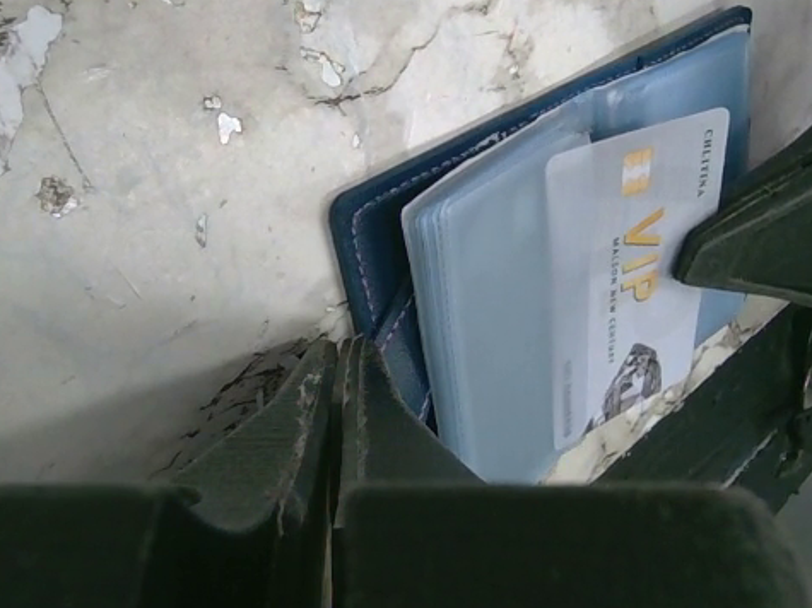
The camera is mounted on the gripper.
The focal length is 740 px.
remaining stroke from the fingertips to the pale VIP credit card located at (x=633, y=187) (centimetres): 4.7
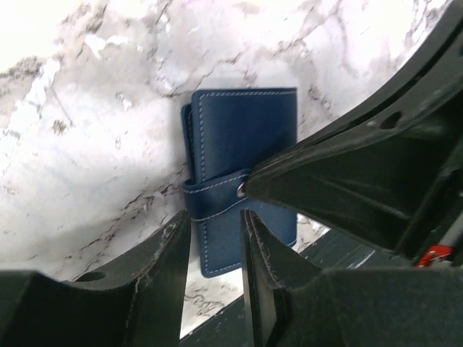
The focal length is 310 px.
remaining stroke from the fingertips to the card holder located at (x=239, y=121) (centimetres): 4.8
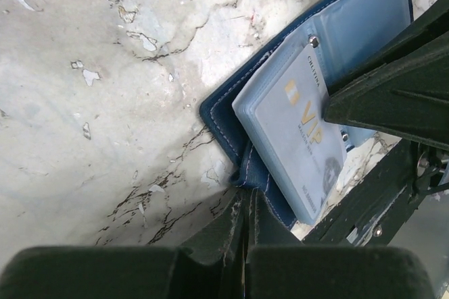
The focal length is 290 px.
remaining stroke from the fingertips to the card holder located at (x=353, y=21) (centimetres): 8.6
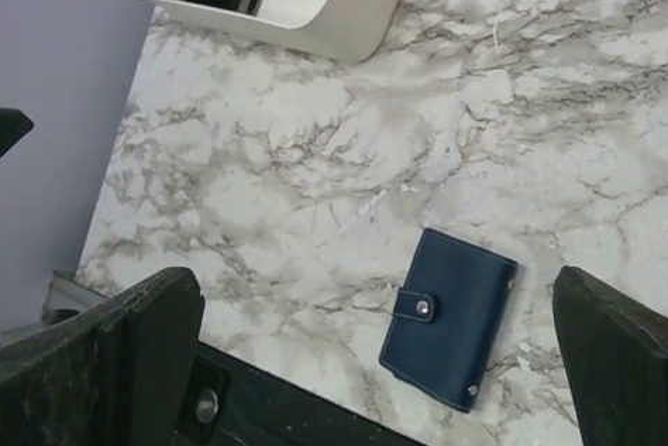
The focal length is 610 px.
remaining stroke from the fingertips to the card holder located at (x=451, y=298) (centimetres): 13.6
